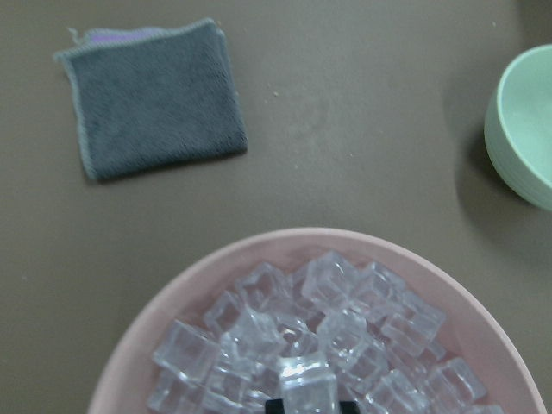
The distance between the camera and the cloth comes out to 12.5 inches.
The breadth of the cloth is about 5.0 inches.
